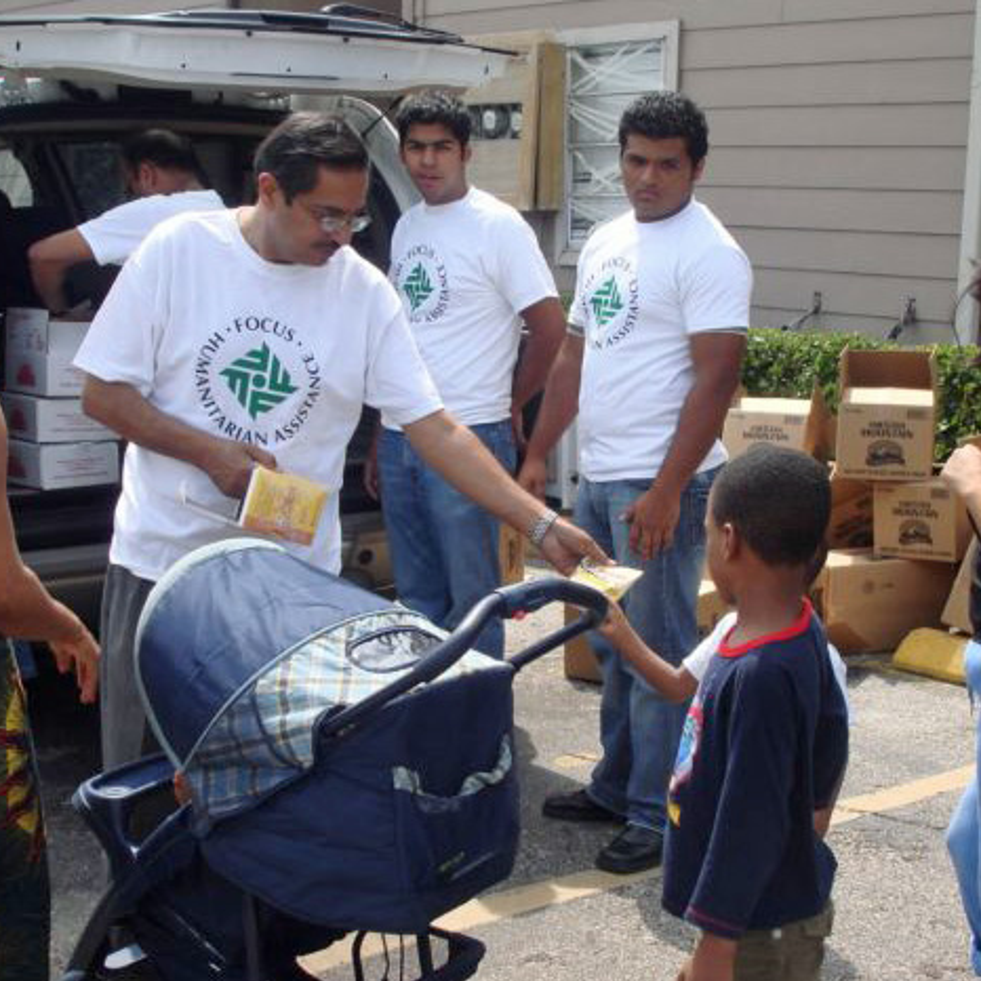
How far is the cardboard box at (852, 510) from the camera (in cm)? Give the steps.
Edge pixels: (852, 478), (850, 548)
Actual span ≈ 30.3 cm
Apparent span = sqrt((852 - 850)^2 + (548 - 478)^2) = 70 px
Focal length ≈ 1680 px
Depth = focal length * actual span / apparent span = 1680 * 30.3 / 70 = 727.2 cm
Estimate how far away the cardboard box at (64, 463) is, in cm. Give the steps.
Edge pixels: (9, 465), (120, 466)
Actual span ≈ 34.4 cm
Apparent span = sqrt((120 - 9)^2 + (466 - 465)^2) = 111 px
Depth = focal length * actual span / apparent span = 1680 * 34.4 / 111 = 520.6 cm
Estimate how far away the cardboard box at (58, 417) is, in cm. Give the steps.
Edge pixels: (7, 426), (116, 436)
Actual span ≈ 33.6 cm
Apparent span = sqrt((116 - 7)^2 + (436 - 426)^2) = 109 px
Depth = focal length * actual span / apparent span = 1680 * 33.6 / 109 = 517.9 cm
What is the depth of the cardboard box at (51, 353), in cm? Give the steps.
Edge pixels: (43, 309), (43, 397)
Actual span ≈ 27.0 cm
Apparent span = 397 - 309 = 88 px
Depth = focal length * actual span / apparent span = 1680 * 27.0 / 88 = 515.5 cm
